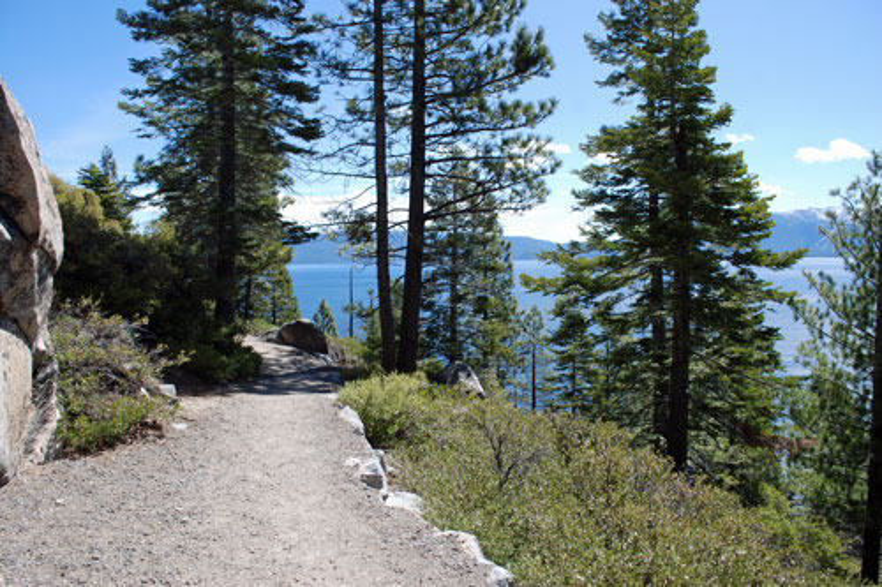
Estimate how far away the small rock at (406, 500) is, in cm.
510.2
